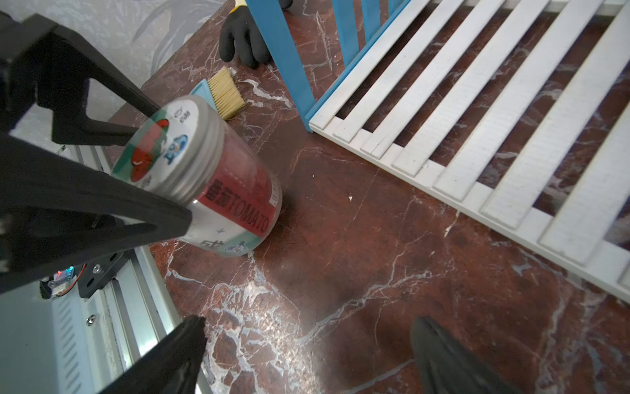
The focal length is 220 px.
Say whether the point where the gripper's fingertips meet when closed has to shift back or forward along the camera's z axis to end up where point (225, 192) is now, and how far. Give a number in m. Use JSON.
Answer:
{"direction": "forward", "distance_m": 0.039}

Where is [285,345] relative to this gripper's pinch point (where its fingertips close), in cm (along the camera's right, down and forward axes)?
(-1.7, 5.1, 6.9)

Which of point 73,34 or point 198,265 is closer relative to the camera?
point 73,34

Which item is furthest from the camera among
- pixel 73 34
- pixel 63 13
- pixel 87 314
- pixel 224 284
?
pixel 63 13

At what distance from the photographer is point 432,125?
17.4cm

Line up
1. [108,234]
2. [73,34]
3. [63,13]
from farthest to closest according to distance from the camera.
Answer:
1. [63,13]
2. [73,34]
3. [108,234]

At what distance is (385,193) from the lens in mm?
185

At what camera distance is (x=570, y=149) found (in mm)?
142

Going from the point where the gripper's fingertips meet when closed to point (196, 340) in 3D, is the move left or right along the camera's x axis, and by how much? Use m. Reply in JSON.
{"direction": "left", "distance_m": 0.044}

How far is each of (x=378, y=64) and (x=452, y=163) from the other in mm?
136

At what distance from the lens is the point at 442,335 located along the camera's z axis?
80mm

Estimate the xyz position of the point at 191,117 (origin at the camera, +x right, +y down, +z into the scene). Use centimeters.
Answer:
(-6.6, -4.3, 12.6)

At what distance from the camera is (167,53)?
52.1 centimetres

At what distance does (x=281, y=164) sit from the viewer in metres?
0.238

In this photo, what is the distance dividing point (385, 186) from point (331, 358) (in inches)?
4.97

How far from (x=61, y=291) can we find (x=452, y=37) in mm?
489

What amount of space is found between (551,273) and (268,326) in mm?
187

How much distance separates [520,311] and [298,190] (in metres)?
0.174

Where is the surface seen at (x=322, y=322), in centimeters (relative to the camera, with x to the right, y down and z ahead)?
(1.0, 8.5, 16.2)

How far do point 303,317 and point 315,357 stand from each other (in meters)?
0.026

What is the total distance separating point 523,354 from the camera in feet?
0.396

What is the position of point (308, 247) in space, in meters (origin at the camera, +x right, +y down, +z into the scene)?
(0.001, 0.038, 0.189)

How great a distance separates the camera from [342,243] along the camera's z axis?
18.1 centimetres

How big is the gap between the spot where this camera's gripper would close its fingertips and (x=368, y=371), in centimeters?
7.9

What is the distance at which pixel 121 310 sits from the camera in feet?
0.767

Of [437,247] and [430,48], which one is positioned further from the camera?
[430,48]

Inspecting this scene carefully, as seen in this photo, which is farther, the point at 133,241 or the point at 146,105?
the point at 146,105
